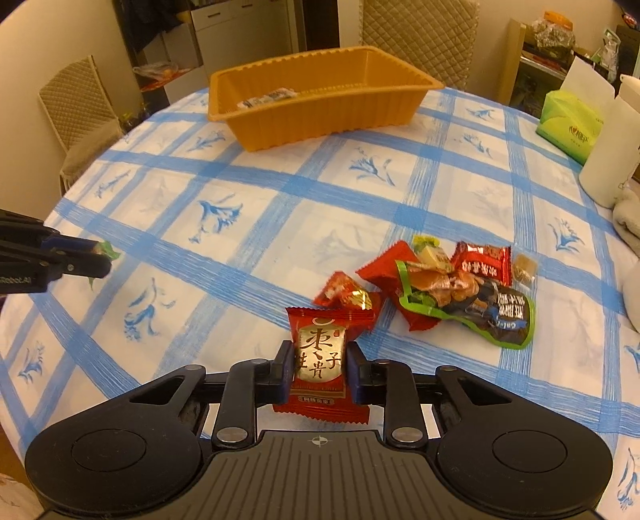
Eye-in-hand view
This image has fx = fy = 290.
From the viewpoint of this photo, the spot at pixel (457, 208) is 25.3 cm away.
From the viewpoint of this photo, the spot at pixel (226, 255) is 24.0 cm away.
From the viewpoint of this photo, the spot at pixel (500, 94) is 79.8 cm away.
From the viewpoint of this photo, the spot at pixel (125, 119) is 161.7 cm away.
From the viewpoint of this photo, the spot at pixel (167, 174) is 32.1 cm away.
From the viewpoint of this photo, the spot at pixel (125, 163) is 35.9 cm away.
